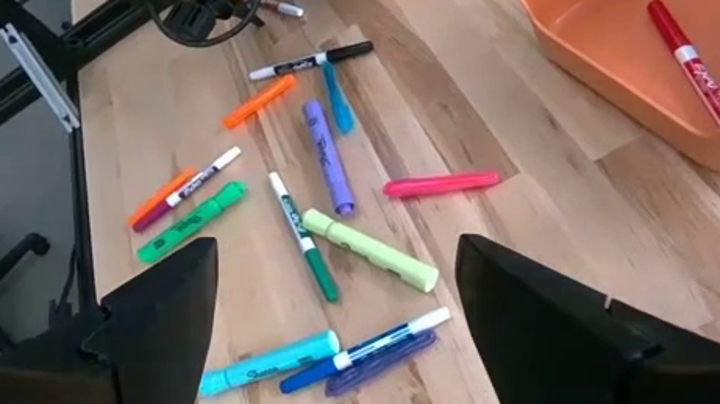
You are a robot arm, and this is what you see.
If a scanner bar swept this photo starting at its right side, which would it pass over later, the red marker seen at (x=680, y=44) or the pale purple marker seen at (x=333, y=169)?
the pale purple marker
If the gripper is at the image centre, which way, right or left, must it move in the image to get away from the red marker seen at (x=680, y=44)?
left
